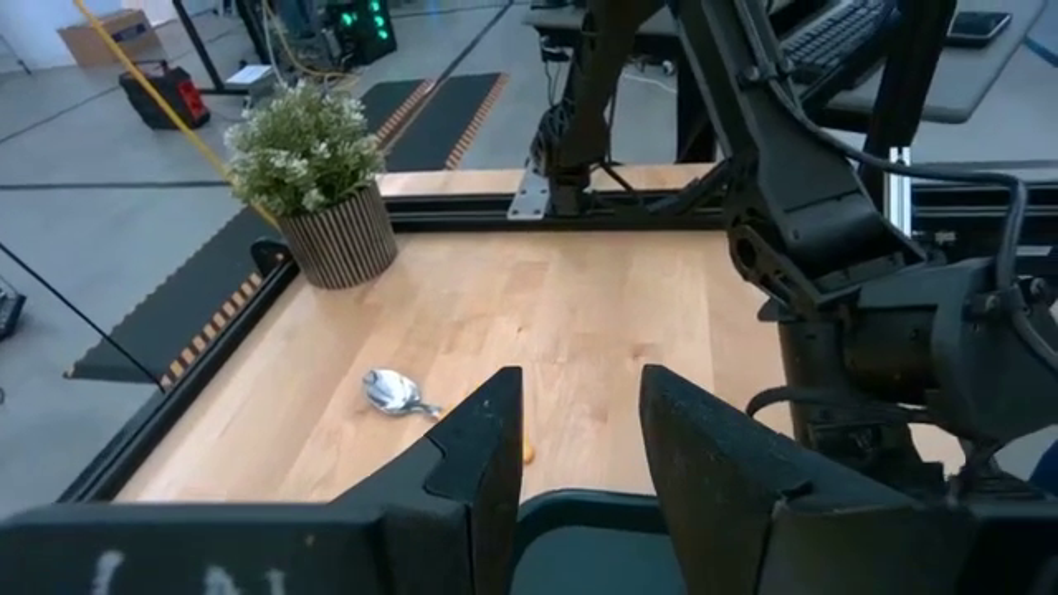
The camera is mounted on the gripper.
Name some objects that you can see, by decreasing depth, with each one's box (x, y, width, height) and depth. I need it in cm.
1. cardboard box: [58, 10, 104, 58], 479.8 cm
2. black keyboard: [0, 289, 26, 51], 227.2 cm
3. black floor mat: [66, 74, 432, 311], 203.5 cm
4. black keyboard: [782, 0, 111, 84], 81.0 cm
5. potted plant: [225, 83, 172, 206], 57.6 cm
6. silver spoon: [362, 369, 81, 51], 51.7 cm

